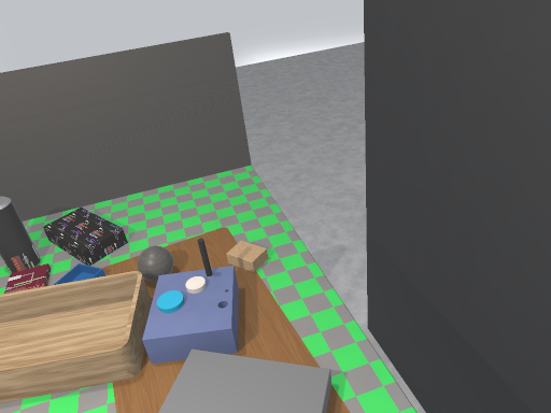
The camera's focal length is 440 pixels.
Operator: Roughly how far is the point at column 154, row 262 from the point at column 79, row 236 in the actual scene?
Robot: 20.8 cm
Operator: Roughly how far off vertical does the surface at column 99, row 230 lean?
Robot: 90°
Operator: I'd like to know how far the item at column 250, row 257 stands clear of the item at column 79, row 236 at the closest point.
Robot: 21.9 cm
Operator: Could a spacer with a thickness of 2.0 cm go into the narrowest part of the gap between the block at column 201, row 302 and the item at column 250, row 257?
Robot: yes
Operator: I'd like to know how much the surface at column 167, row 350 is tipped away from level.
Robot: 90°
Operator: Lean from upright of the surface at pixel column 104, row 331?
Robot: 90°
